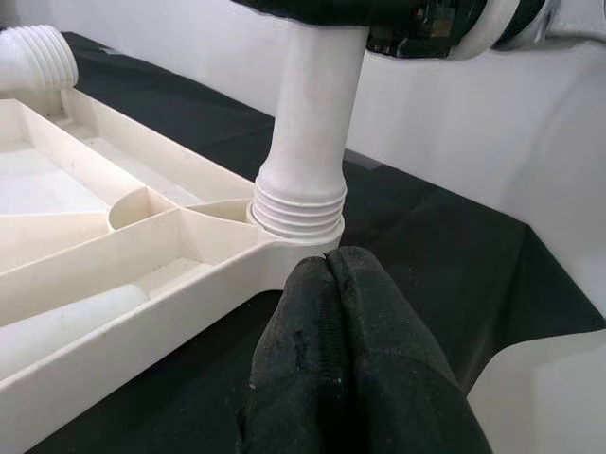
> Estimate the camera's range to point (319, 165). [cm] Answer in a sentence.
The estimated depth of point (319, 165) from the camera is 18.9 cm.
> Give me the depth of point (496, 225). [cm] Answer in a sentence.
The estimated depth of point (496, 225) from the camera is 32.8 cm.
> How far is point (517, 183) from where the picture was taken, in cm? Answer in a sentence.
Measured from the camera, point (517, 183) is 33.4 cm away.
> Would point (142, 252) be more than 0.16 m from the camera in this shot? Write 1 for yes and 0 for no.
1
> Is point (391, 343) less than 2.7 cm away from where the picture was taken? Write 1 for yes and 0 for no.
0
